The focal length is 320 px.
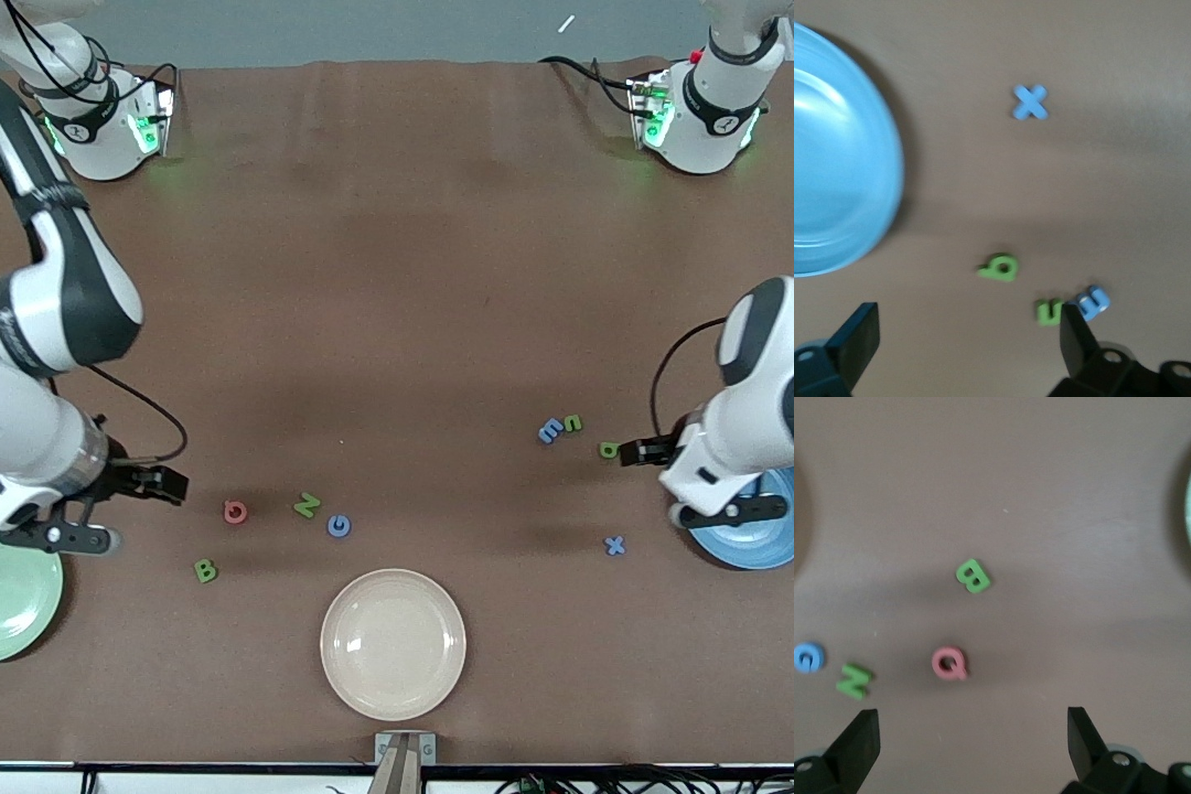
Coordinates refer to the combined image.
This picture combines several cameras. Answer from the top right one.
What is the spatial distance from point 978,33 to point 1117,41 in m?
0.102

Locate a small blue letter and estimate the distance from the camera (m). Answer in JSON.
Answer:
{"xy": [1093, 302], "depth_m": 0.298}

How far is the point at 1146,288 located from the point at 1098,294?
0.048 m

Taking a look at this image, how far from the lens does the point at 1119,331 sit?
0.314 meters

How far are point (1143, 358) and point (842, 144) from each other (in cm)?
34.8

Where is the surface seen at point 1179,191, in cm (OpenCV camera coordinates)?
(15.9, -0.6, 27.3)

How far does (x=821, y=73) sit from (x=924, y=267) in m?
0.177

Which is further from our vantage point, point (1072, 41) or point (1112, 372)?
point (1072, 41)

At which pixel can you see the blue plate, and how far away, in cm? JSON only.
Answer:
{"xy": [806, 149], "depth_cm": 25.3}

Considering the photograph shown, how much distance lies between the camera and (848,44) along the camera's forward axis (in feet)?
0.773

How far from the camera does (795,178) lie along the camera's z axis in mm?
259

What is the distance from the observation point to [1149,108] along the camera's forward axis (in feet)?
0.828

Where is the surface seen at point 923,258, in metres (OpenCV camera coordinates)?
(-0.062, 0.054, 0.288)

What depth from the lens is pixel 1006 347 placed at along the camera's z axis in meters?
0.318

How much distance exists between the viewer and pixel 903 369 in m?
0.323

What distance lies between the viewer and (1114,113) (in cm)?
25.3

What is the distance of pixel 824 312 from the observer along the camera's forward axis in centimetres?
30.3

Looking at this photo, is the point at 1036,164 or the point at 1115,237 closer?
the point at 1036,164

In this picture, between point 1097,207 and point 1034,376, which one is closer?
point 1097,207
